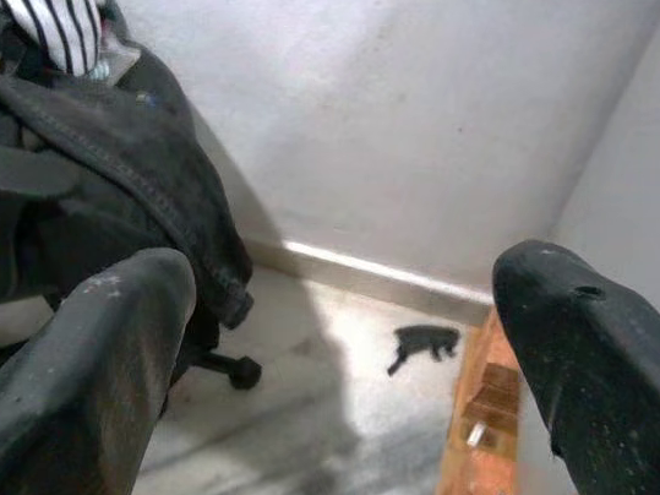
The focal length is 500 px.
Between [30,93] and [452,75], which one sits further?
[452,75]

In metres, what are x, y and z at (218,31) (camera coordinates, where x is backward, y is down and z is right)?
(-0.710, -0.313, -0.162)

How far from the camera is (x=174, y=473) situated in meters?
0.79

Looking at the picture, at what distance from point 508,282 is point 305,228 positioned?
846 mm

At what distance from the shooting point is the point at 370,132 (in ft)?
2.47

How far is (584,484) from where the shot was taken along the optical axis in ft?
0.24

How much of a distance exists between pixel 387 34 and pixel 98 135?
1.260 ft

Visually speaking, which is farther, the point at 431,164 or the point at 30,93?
the point at 431,164

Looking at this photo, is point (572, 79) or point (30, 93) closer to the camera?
point (30, 93)

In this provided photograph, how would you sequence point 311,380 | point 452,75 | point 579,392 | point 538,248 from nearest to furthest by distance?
point 579,392
point 538,248
point 452,75
point 311,380

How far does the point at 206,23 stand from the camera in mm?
708

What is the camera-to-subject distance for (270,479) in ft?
2.59

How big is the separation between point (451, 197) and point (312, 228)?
0.27 m

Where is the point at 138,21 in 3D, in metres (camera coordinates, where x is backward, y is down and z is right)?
(-0.737, -0.341, -0.289)

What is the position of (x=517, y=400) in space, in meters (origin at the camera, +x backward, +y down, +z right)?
(-0.738, 0.224, 0.275)

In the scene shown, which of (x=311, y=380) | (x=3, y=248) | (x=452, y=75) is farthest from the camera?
(x=311, y=380)

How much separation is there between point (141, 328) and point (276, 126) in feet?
2.48

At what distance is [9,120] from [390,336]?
2.288ft

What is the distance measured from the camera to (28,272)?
0.44 m

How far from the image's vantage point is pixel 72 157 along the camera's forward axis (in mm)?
439

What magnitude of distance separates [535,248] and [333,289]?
2.973 feet

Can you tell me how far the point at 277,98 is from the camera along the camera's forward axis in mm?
761

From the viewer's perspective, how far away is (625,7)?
0.54 m
